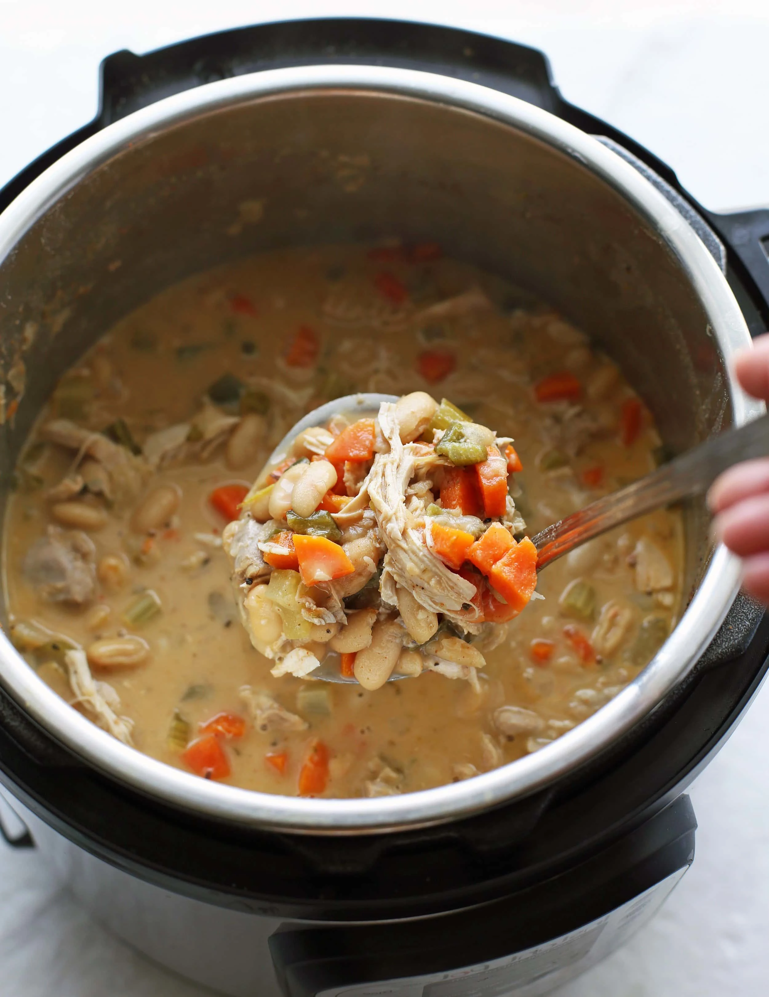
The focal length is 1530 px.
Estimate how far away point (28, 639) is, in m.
0.352
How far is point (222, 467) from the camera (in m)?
0.377
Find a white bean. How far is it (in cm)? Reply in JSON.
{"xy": [380, 655], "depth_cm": 31.6}
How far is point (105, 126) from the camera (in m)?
0.338
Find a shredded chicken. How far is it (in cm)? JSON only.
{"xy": [410, 534], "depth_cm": 30.1}
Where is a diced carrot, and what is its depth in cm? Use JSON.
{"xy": [516, 574], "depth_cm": 29.9}
